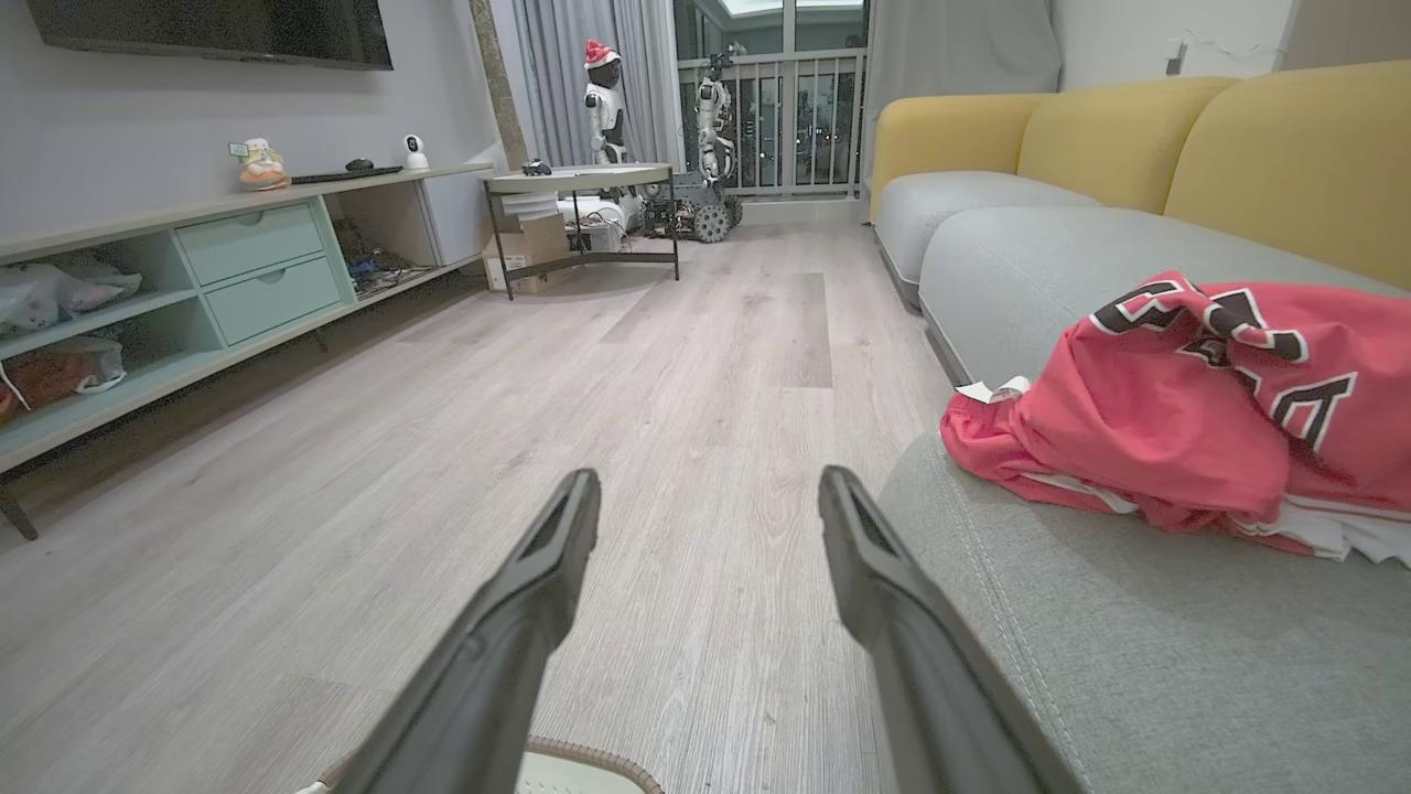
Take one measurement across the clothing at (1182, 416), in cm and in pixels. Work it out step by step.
True size ≈ 14.6 cm
Endpoints: (1172, 530), (1195, 285)
Apparent size = √((1195 − 1172)² + (530 − 285)²) = 246 px
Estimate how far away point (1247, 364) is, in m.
0.278
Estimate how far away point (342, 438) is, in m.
1.306
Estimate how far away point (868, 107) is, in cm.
334.9
